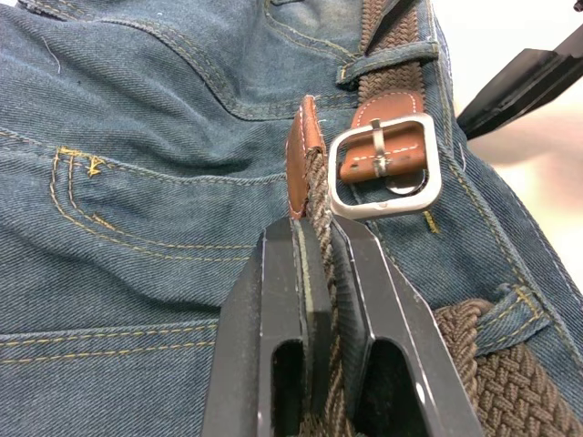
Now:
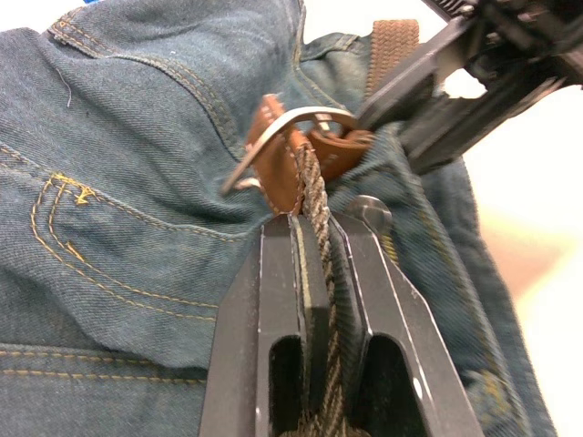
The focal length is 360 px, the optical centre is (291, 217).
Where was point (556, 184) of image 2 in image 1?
out of view
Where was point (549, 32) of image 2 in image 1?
out of view
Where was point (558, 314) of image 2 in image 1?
out of view
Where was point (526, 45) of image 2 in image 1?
out of view
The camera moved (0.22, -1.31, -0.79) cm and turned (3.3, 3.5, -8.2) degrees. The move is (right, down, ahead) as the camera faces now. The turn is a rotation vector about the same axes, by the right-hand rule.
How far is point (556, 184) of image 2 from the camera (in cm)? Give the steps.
Same point in image 1: out of view, so can't triangulate
Estimated depth ≈ 27.5 cm
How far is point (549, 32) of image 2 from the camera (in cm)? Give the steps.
Same point in image 1: out of view, so can't triangulate
Estimated depth ≈ 11.3 cm
